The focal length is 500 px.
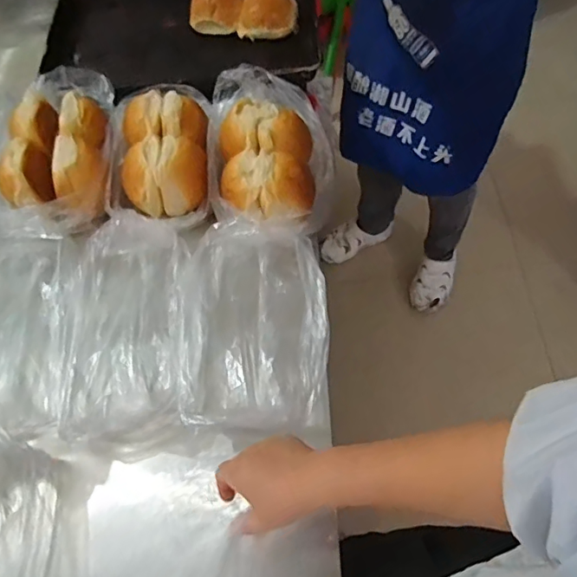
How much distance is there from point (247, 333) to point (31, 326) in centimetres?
35.8

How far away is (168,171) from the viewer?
834mm

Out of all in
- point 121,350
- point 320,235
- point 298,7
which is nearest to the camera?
point 121,350

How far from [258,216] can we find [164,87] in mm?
398

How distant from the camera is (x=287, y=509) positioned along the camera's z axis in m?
0.47

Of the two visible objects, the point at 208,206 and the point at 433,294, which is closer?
the point at 208,206

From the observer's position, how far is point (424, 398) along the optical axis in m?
1.61

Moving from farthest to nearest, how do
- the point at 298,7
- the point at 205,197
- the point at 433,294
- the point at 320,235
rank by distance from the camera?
the point at 320,235 → the point at 433,294 → the point at 298,7 → the point at 205,197

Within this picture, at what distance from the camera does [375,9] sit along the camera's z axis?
0.96 metres

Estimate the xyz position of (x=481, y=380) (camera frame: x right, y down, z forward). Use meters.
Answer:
(0.620, 0.297, 1.570)

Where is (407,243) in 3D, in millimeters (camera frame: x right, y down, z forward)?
(417, -155, 1727)

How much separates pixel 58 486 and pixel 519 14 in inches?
41.76

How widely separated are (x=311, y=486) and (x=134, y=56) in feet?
3.66

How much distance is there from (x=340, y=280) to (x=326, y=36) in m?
0.94

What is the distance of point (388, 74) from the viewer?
40.53 inches

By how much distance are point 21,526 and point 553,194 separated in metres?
1.92

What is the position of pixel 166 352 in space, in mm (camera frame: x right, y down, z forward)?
(-189, 100, 796)

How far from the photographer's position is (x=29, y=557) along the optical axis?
2.080 feet

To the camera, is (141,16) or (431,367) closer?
(141,16)

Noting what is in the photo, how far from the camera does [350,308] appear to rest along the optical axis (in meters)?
1.70

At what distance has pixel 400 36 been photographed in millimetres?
942

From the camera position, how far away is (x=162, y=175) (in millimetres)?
831

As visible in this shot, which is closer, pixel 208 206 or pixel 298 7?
pixel 208 206
